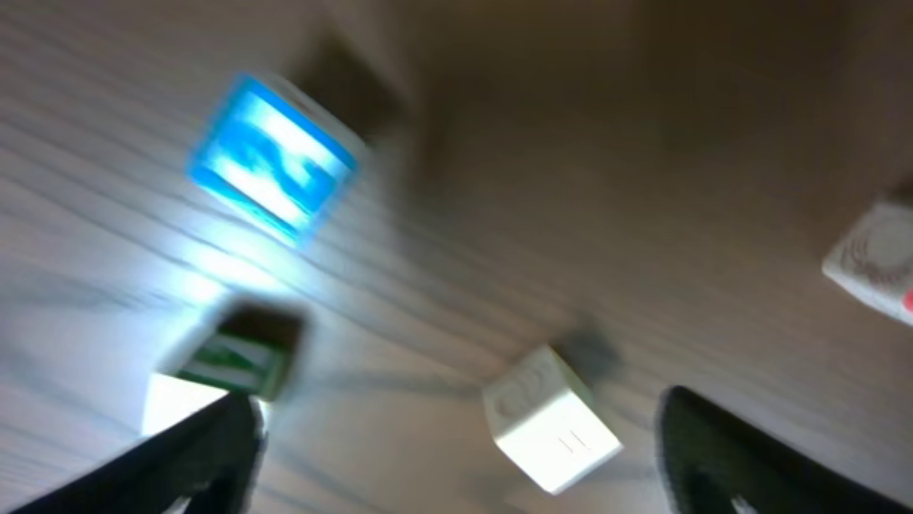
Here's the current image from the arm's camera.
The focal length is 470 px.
the green-edged block at pixel (214, 379) side relative to gripper (left/right): Left
the white block at pixel (554, 414) left or right of hand: Right
